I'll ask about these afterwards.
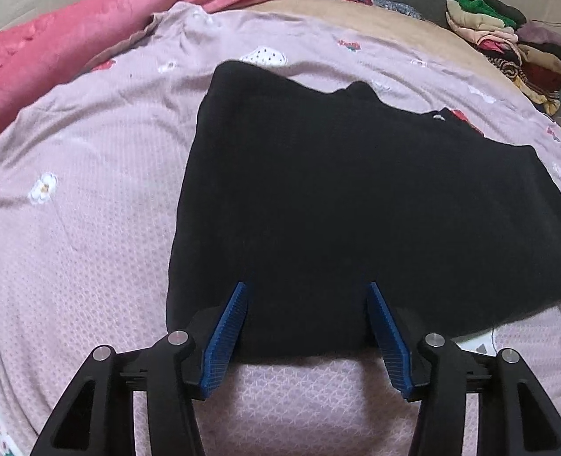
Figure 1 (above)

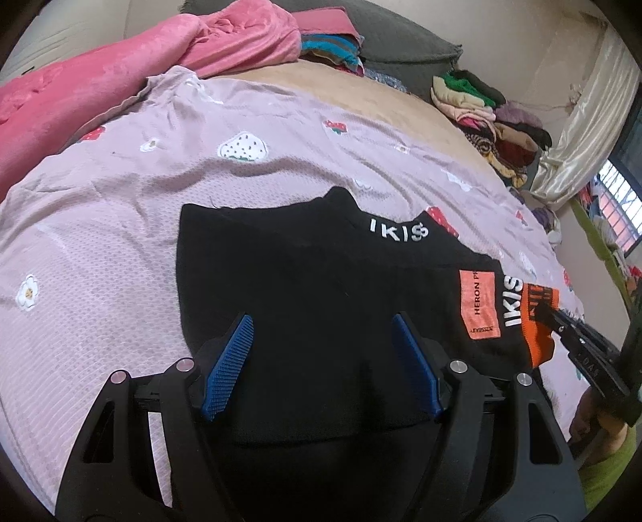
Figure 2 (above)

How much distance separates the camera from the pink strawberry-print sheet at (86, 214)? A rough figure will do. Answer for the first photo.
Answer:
The pink strawberry-print sheet at (86, 214) sits about 16 cm away.
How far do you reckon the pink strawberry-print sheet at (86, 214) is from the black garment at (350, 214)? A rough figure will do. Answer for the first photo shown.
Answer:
Somewhere around 19 cm.
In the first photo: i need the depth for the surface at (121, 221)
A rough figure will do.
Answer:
Around 16 cm.
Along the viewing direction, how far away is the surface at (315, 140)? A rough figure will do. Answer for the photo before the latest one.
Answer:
Close to 19 cm.
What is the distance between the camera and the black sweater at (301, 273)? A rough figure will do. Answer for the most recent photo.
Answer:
It's 18 cm away.
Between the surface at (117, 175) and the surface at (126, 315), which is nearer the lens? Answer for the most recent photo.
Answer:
That would be the surface at (126, 315).
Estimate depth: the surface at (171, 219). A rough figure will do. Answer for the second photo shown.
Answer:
Close to 18 cm.
